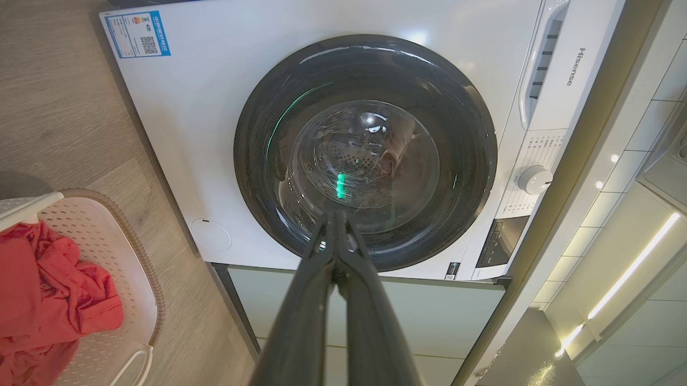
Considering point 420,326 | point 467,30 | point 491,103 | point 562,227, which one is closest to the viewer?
point 467,30

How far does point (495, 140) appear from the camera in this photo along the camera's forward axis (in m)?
0.41

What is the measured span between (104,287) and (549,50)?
76.0cm

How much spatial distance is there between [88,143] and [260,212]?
1.049 feet

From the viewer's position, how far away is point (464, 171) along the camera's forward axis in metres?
0.45

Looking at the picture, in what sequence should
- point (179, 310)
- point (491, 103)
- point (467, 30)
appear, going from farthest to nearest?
point (179, 310)
point (491, 103)
point (467, 30)

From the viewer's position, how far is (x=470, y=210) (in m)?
0.49

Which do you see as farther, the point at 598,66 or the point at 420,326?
the point at 420,326

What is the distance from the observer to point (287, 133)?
481mm

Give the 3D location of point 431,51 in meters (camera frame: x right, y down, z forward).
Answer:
(0.124, -0.186, 0.362)

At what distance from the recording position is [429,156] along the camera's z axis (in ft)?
1.57

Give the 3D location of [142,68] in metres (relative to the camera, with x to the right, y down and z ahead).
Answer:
(-0.360, -0.209, 0.461)

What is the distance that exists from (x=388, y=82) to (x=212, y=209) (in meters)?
0.49

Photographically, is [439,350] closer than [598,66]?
No

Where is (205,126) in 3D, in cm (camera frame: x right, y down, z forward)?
(-26.2, -11.2, 50.3)

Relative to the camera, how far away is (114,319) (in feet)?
1.34

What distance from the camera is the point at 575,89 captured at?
381 mm

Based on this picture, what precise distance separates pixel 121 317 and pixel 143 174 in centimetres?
29.1

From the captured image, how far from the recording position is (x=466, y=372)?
35.83 inches

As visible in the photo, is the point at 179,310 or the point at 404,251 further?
the point at 179,310

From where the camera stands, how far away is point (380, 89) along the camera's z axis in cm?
41.4

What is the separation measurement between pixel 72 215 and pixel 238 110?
0.945ft

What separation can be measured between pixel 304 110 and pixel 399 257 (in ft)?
1.19
